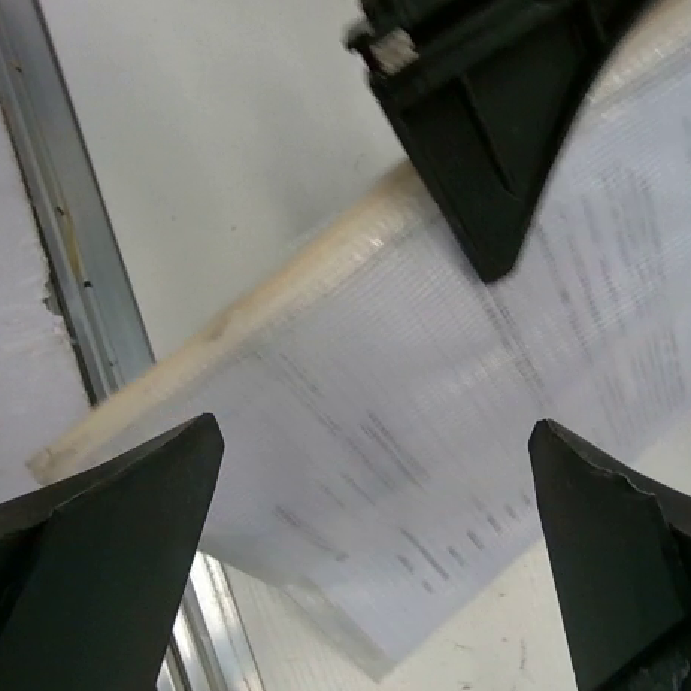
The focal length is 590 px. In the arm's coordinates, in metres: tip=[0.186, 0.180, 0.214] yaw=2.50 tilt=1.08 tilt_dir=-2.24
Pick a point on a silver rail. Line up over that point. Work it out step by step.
Silver rail: pixel (55, 254)
Going straight down, the gripper lands at: (368, 451)
Offset right in the image ≈ -0.194 m
Offset up in the image ≈ 0.121 m
Image right, in the arm's axes = (cos(yaw), sin(yaw)) = (cos(2.50), sin(2.50)) = (-0.801, 0.598)
Image up, in the arm's axes = (-sin(yaw), cos(yaw)) = (-0.598, -0.801)
Move = offset right · image right + offset up · image up = -0.194 · (-0.801, 0.598) + 0.121 · (-0.598, -0.801) = (0.083, -0.213) m
Target = tip + move = (0.186, 0.180) + (0.083, -0.213) = (0.269, -0.033) m
Distance to move = √(0.083² + (-0.213)²) = 0.229 m
Lined up before the move (within 0.02 m)? 0.229 ≥ 0.02, so no
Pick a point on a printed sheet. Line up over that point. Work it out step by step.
Printed sheet: pixel (518, 388)
Going straight down, the gripper lands at: (368, 451)
Offset right in the image ≈ 0.067 m
Offset up in the image ≈ 0.029 m
Image right, in the arm's axes = (cos(yaw), sin(yaw)) = (cos(2.50), sin(2.50)) = (-0.801, 0.598)
Image up, in the arm's axes = (-sin(yaw), cos(yaw)) = (-0.598, -0.801)
Move = offset right · image right + offset up · image up = 0.067 · (-0.801, 0.598) + 0.029 · (-0.598, -0.801) = (-0.071, 0.017) m
Target = tip + move = (0.186, 0.180) + (-0.071, 0.017) = (0.115, 0.197) m
Distance to move = √((-0.071)² + 0.017²) = 0.073 m
Lined up before the move (within 0.02 m)? 0.073 ≥ 0.02, so no
